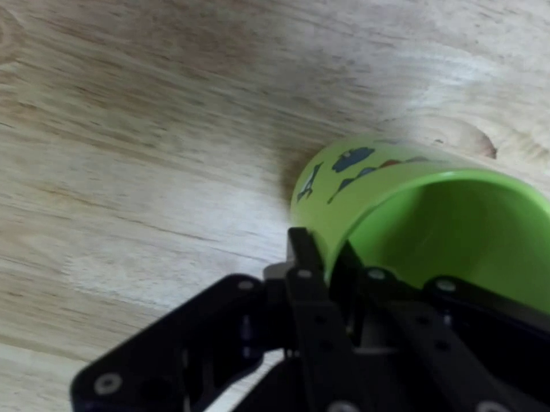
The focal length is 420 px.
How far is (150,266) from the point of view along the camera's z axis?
0.258 meters

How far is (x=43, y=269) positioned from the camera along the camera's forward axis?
0.250 metres

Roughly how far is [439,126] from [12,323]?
0.291 m

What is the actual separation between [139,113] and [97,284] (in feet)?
0.365

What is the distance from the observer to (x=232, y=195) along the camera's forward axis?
0.251 m

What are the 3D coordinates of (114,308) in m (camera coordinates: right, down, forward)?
(-0.104, 0.066, 0.263)

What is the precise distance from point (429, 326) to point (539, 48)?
8.65 inches

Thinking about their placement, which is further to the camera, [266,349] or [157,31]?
[157,31]

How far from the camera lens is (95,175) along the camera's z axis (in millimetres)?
238

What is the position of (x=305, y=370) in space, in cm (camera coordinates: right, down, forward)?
(0.6, 3.1, 8.1)

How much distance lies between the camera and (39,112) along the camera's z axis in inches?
8.85

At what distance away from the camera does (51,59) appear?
0.218m

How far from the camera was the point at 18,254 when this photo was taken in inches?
9.67

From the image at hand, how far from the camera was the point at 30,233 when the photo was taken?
24.3cm

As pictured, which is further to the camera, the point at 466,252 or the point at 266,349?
the point at 466,252

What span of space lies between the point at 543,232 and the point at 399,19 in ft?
0.456

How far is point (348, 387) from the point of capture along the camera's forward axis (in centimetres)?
7.6

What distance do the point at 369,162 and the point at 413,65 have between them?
0.106 metres

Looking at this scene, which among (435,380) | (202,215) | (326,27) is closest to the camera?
(435,380)

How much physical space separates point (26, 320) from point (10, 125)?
0.125m

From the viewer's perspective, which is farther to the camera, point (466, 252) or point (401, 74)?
point (401, 74)

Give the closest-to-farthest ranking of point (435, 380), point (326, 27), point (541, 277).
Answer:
point (435, 380) < point (541, 277) < point (326, 27)

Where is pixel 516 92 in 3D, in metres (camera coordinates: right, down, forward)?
(0.138, -0.065, 0.254)
